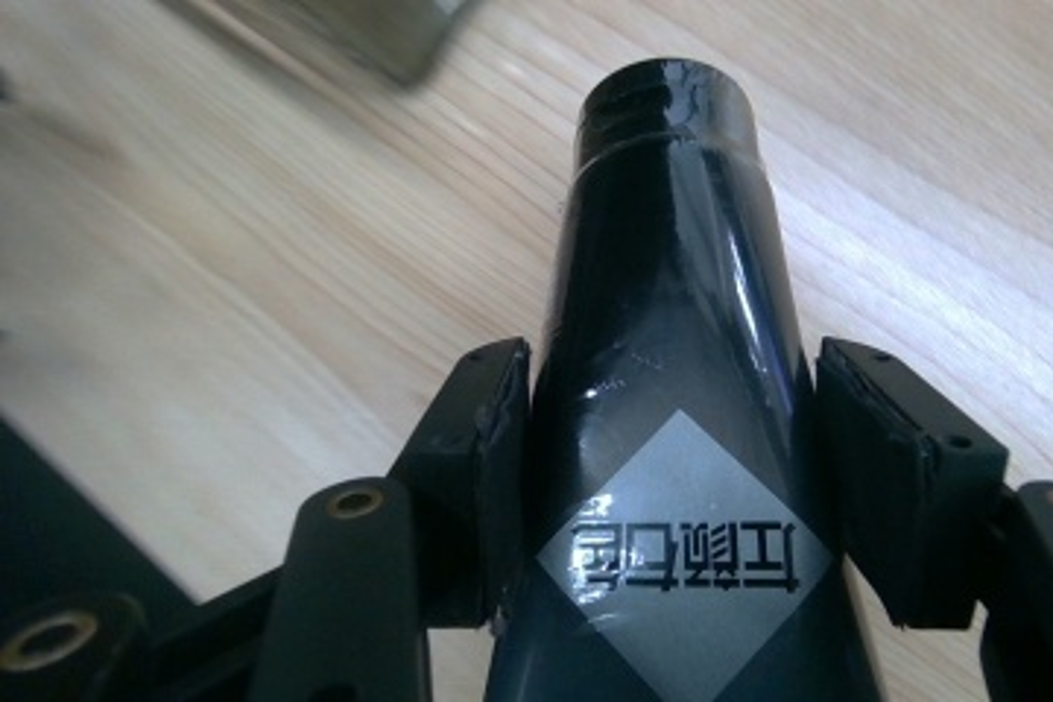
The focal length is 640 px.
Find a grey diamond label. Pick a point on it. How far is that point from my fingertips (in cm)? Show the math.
Where the fingertips would meet: pixel (669, 387), depth ≈ 11.2 cm
Grey diamond label: pixel (685, 563), depth ≈ 7.8 cm
Ahead = object depth - fingertip depth = 7.8 - 11.2 = -3.4 cm
Right of the fingertips ≈ -0.1 cm
Down from the fingertips ≈ 1.9 cm
Straight-line distance = sqrt(ahead^2 + right^2 + down^2) = sqrt((-3.4)^2 + (-0.1)^2 + 1.9^2) = 3.9 cm
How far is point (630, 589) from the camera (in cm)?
7.7
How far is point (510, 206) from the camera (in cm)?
18.8
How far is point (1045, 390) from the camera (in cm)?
16.1
